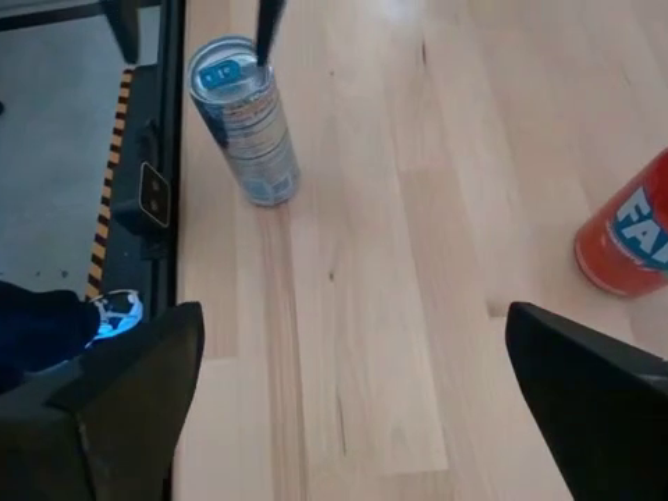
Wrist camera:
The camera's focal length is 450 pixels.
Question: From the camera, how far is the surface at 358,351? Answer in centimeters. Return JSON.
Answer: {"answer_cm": 33.5}

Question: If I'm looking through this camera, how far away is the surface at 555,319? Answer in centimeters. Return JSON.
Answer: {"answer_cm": 9.6}

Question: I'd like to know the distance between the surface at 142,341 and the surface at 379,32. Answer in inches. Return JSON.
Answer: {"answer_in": 16.9}

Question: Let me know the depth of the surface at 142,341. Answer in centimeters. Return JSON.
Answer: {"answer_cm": 7.9}

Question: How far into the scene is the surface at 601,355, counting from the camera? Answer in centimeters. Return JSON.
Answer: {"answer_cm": 8.0}

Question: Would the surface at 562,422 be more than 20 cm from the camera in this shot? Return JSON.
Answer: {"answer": false}

